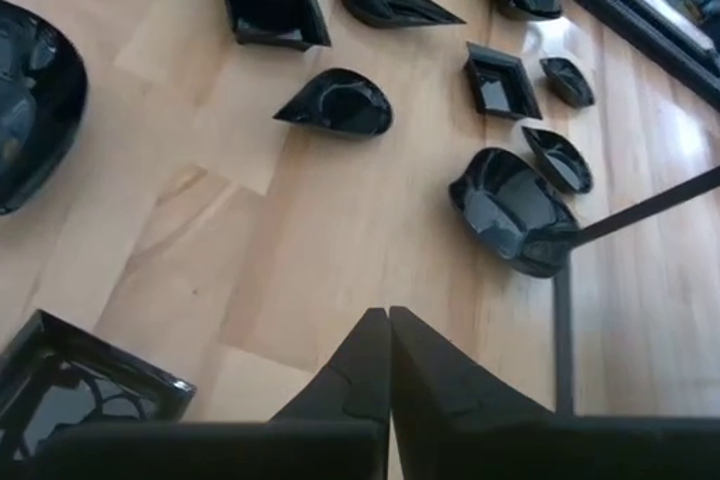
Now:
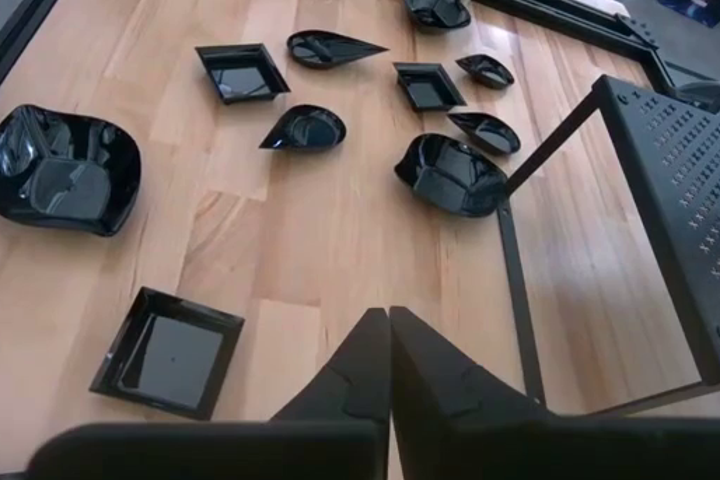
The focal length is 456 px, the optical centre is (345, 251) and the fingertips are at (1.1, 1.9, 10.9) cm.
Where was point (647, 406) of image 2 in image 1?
out of view
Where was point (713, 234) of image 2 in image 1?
out of view
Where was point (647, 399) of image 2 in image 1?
out of view
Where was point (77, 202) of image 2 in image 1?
out of view
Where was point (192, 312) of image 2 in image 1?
[115, 361]
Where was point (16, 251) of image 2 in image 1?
out of view
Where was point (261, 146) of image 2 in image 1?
[277, 115]
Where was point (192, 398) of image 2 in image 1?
out of view
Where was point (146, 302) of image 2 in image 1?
[42, 334]
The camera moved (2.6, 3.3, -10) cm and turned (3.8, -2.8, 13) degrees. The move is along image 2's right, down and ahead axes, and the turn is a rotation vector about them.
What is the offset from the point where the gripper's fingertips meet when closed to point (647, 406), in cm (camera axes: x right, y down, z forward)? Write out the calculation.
Match in image 1: out of view, so can't triangulate
Depth by eye ≈ 24.1 cm
Right of the camera ≈ 16.2 cm
Down from the camera ≈ 8.3 cm
Offset = (right, down, depth) - fingertips = (16.2, 8.3, 24.1) - (1.1, 1.9, 10.9) = (15.1, 6.4, 13.2) cm
Between the fingers? no
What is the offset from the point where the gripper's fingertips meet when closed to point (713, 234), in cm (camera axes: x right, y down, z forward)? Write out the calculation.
Match in image 1: out of view, so can't triangulate
Depth by eye ≈ 25.5 cm
Right of the camera ≈ 20.9 cm
Down from the camera ≈ -1.0 cm
Offset = (right, down, depth) - fingertips = (20.9, -1.0, 25.5) - (1.1, 1.9, 10.9) = (19.8, -2.9, 14.6) cm
Between the fingers? no
